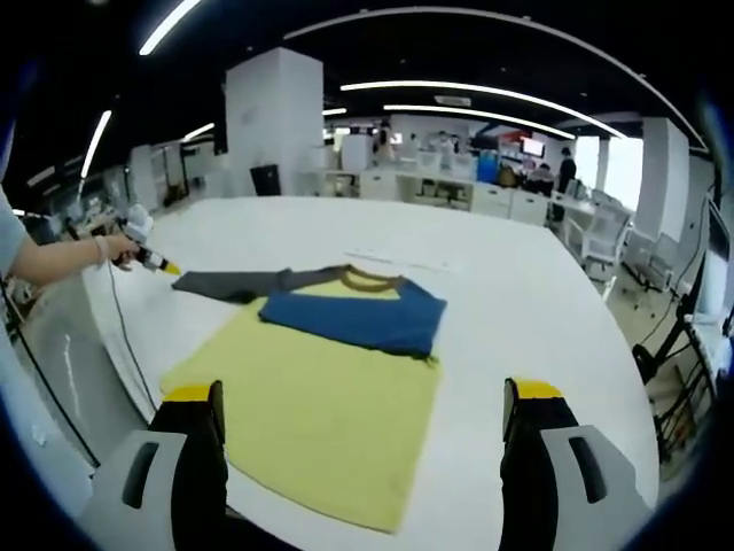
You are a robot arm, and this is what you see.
How much distance separates the camera from the white pillar at (x=273, y=119), in centimetres? Return JSON.
Answer:
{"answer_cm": 239.0}
How much distance separates the camera from the yellow shirt at (x=310, y=413), in centimetres? Return JSON.
Answer:
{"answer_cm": 25.5}
How much distance separates the camera from the spot at (x=371, y=371), in centimetres? Return JSON.
Answer:
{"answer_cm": 31.5}
How much distance separates the camera from the white table at (x=516, y=297), in centimetres? Return JSON.
Answer:
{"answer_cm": 44.8}
How much distance separates the camera from the spot at (x=406, y=146), in centimetres? Return JSON.
Answer:
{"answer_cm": 599.0}
How much distance separates the camera from the spot at (x=177, y=318), in centimetres? Return JSON.
Answer:
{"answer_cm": 39.7}
Please report the distance between the lens and the spot at (x=389, y=300). Measure in centimetres. Return JSON.
Answer:
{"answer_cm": 45.1}
What is the distance between the yellow shirt at (x=310, y=413) and the spot at (x=406, y=146), measured point to point, in centimetres? Return JSON.
Answer:
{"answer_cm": 698.4}
